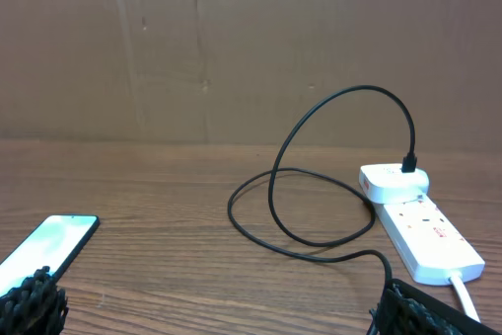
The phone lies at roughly 37.5 cm from the camera.
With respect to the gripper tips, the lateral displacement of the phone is 20.6 cm to the left.
